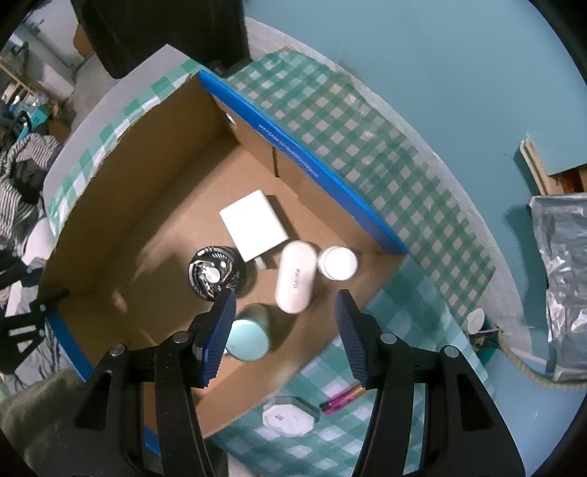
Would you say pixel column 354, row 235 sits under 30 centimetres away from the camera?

yes

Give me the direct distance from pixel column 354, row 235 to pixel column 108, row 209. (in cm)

24.5 centimetres

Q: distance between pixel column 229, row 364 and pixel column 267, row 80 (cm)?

76.6 centimetres

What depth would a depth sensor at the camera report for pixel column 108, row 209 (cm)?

18.1 centimetres

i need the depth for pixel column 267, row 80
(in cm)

61.1 centimetres

